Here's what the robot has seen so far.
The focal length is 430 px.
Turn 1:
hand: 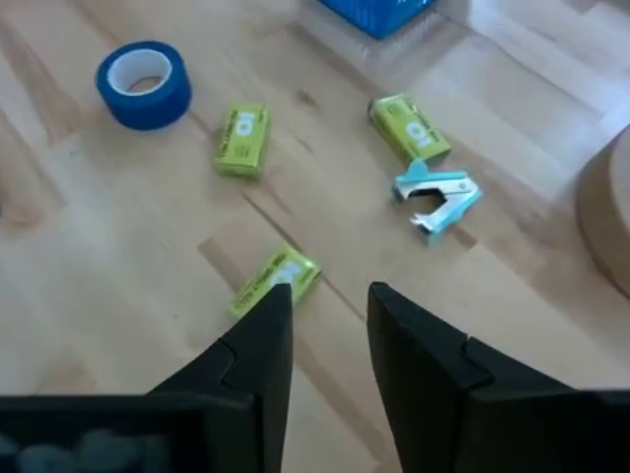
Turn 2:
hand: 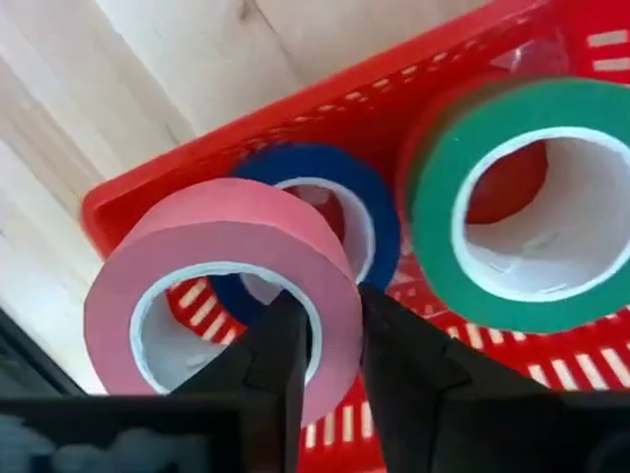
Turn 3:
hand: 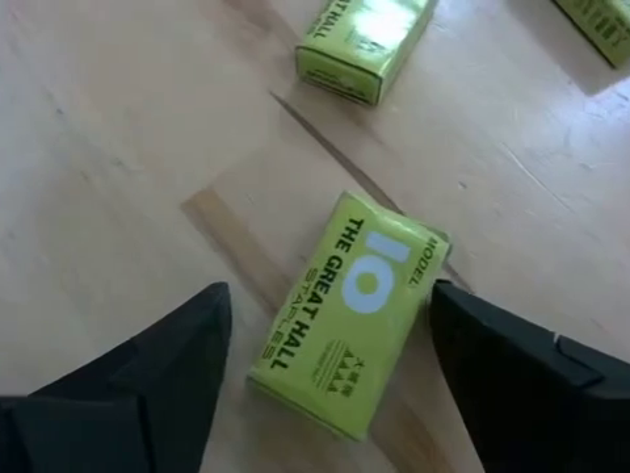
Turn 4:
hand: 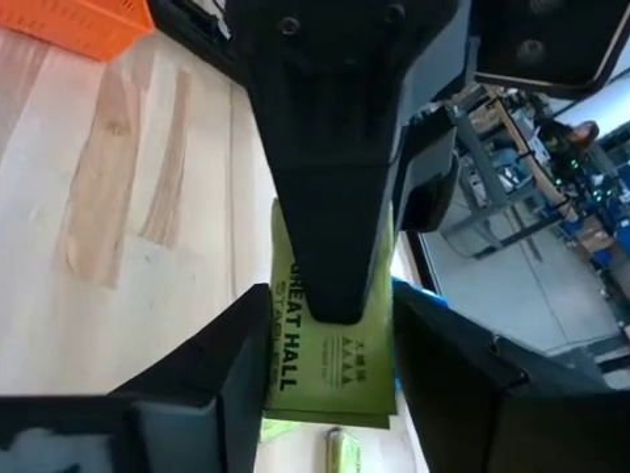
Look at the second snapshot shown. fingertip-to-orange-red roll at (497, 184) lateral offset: 2in right
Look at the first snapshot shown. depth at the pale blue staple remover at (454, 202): 10in
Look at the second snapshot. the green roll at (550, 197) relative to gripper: 3in right, then 1in up, then 2in forward
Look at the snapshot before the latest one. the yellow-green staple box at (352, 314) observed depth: 3in
